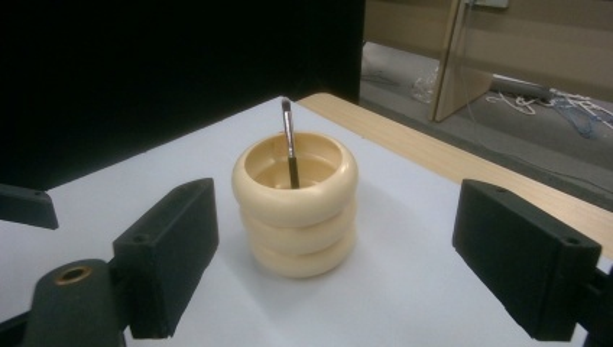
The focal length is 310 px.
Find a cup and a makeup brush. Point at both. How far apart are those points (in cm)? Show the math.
Cup: pixel (298, 220), depth: about 22.5 cm
Makeup brush: pixel (294, 181), depth: about 25.5 cm
Offset in the image plane: about 2.8 cm
Depth offset = 25.5 - 22.5 = 3.0 cm
Straight-line distance = sqrt(offset in the image plane^2 + depth offset^2) = sqrt(2.8^2 + 3.0^2) = 4.1 cm
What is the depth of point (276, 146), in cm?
28.3
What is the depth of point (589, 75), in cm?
119.4
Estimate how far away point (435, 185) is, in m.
0.359
